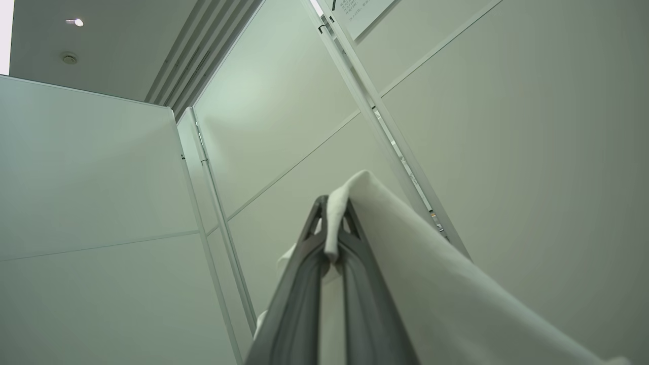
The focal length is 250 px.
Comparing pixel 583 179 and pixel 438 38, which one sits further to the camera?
pixel 438 38

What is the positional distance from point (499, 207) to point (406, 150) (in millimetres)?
238

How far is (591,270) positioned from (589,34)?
456mm

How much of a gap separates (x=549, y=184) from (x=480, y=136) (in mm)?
162

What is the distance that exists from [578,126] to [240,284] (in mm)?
1125

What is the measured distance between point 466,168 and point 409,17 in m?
0.405

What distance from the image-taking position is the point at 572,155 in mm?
471

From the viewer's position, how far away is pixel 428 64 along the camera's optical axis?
0.605m

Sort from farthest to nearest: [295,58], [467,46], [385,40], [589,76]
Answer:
1. [295,58]
2. [385,40]
3. [467,46]
4. [589,76]

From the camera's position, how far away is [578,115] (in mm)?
466

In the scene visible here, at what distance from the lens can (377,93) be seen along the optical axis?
674 millimetres

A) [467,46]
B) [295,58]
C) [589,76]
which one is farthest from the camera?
[295,58]

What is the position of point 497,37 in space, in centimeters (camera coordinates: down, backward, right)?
(-31.5, -52.8, 37.6)

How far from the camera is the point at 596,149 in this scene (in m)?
0.452

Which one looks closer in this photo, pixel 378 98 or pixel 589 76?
pixel 589 76

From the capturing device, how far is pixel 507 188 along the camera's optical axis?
53.0cm

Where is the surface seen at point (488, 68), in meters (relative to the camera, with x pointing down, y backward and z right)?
(-0.251, -0.540, 0.361)

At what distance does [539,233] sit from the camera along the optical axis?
0.502 meters

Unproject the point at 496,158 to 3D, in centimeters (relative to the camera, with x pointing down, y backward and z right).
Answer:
(-5.3, -53.8, 37.4)

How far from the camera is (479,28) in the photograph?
1.791 feet

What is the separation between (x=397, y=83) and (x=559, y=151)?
377 mm

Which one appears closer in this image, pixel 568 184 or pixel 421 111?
pixel 568 184

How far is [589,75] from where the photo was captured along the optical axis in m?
0.454
